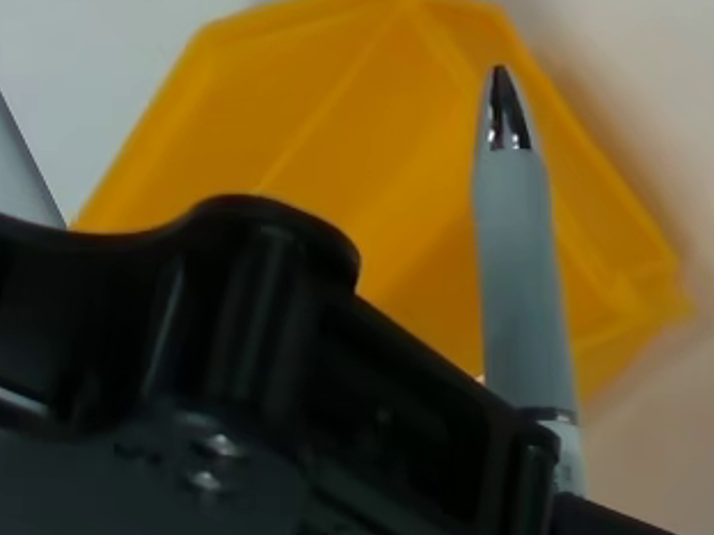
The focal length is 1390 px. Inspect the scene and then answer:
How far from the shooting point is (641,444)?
459mm

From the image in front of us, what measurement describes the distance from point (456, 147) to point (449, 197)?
0.060 ft

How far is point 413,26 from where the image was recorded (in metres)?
0.444

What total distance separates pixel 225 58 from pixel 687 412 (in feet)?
0.591

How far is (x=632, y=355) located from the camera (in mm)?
443

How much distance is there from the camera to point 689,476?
1.472 feet

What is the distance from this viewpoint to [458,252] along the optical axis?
508 millimetres

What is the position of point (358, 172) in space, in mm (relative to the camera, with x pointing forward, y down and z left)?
(511, -35, 0)

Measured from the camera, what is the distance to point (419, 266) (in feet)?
1.710

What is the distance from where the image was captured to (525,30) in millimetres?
484

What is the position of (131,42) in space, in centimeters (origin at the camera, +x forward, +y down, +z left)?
(64.5, -10.6, 10.5)

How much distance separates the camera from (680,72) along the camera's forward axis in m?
0.444

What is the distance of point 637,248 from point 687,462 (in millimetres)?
81

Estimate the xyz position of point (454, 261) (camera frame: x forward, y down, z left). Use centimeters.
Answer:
(51.0, -0.2, -3.5)

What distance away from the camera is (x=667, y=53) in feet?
1.467

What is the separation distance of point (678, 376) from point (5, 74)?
0.421 meters

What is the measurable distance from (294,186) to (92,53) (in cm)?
21.3

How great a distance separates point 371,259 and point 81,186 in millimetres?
205
